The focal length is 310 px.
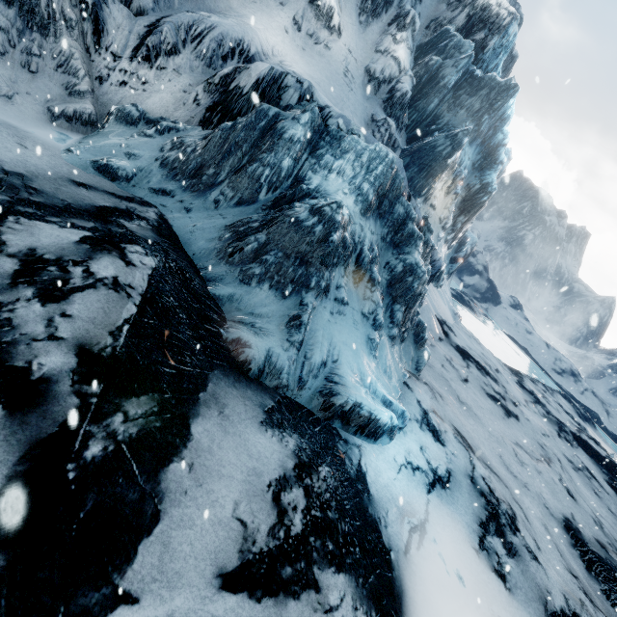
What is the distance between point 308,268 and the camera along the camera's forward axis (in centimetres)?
802

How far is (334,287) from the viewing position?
28.8ft

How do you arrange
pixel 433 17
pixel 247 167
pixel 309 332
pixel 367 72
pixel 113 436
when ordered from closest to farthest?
1. pixel 113 436
2. pixel 309 332
3. pixel 247 167
4. pixel 367 72
5. pixel 433 17

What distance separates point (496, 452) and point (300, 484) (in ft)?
34.2

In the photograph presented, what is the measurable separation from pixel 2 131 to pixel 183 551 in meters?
9.55

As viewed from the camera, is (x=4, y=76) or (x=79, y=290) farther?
(x=4, y=76)

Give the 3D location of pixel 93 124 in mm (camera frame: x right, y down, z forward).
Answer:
(-6537, -5572, 9359)

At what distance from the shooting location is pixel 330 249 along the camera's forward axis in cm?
800

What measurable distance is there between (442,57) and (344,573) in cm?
2901

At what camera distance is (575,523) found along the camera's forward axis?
438 inches

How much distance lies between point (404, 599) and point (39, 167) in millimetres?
11191

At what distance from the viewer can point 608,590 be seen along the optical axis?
9227 millimetres

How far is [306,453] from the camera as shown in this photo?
5.25m

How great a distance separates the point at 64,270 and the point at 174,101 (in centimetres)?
861

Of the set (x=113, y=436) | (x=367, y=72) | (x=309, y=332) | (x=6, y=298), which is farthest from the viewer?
(x=367, y=72)

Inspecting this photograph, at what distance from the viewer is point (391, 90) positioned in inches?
770

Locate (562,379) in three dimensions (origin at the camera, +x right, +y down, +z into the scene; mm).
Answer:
(36566, 10200, 44406)

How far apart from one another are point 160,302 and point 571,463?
21972 mm

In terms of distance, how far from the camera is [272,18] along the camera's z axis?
15.1m

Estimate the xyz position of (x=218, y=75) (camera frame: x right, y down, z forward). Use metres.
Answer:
(-2.95, -7.63, 10.11)

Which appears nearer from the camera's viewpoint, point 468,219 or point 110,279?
point 110,279

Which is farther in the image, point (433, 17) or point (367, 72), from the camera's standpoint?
point (433, 17)

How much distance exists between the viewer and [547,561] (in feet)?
27.3
